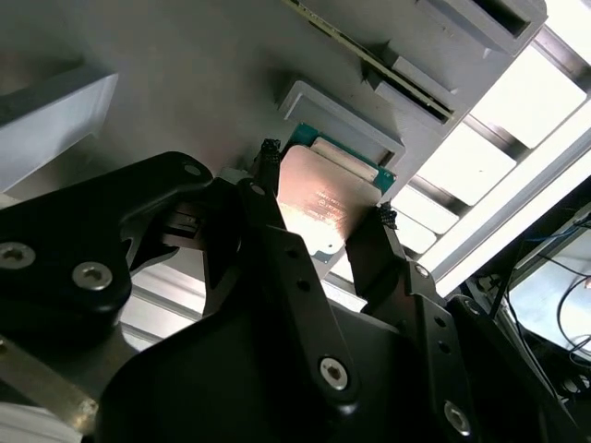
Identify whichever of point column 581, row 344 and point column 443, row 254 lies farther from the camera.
Point column 581, row 344.
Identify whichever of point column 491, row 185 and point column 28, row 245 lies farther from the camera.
Point column 491, row 185.
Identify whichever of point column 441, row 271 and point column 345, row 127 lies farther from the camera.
Point column 441, row 271.
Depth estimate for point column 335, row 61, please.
15.3 centimetres.
